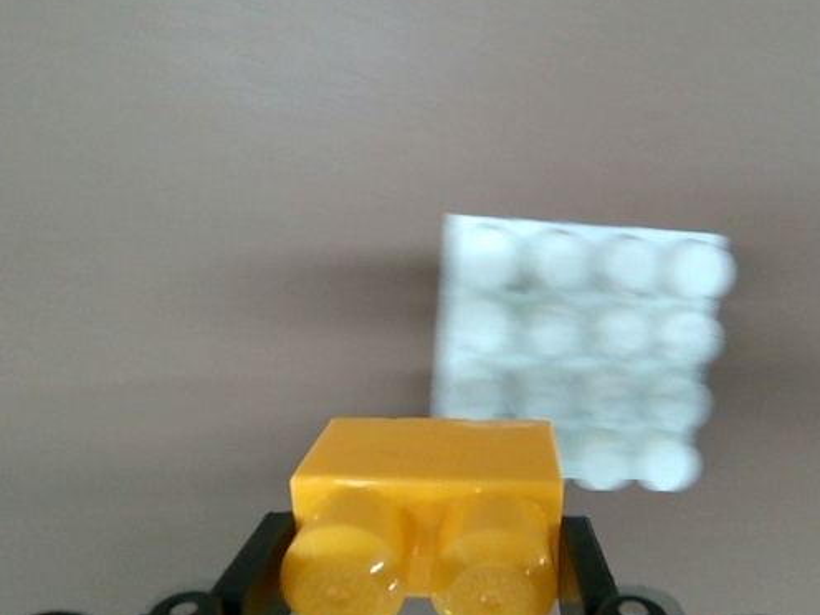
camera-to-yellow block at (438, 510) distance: 14.6 centimetres
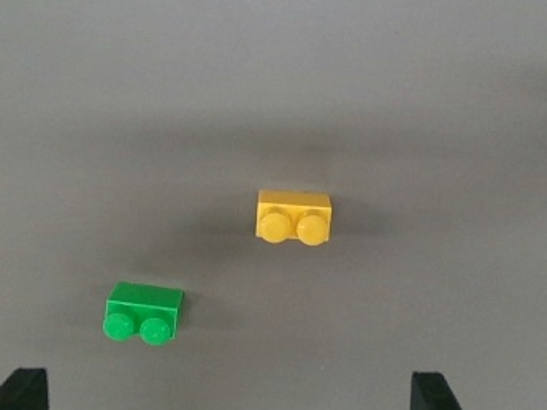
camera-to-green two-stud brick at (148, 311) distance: 53.7 centimetres
